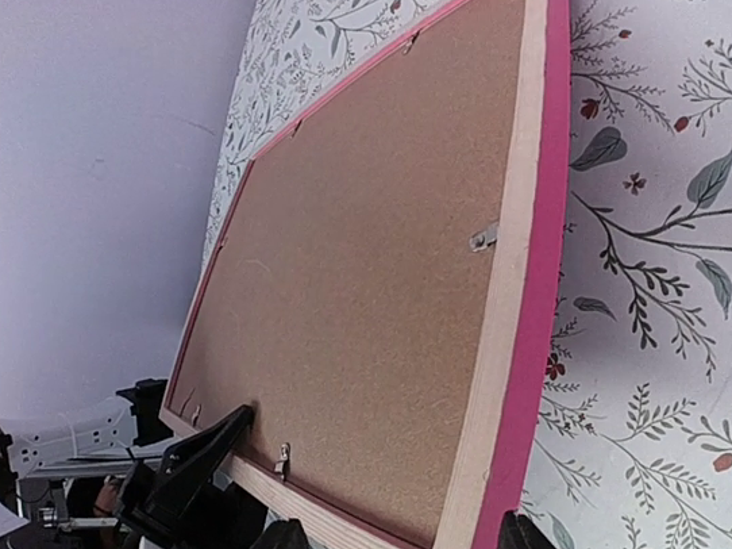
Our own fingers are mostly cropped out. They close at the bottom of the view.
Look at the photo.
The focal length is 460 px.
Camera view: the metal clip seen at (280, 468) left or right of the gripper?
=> left
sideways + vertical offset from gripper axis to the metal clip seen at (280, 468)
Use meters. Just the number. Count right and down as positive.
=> [-0.061, 0.089]
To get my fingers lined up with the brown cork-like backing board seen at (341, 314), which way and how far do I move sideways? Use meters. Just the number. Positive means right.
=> -0.027
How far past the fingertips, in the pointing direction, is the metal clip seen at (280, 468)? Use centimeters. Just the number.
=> 10.8
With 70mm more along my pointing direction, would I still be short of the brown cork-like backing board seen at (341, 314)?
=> Yes
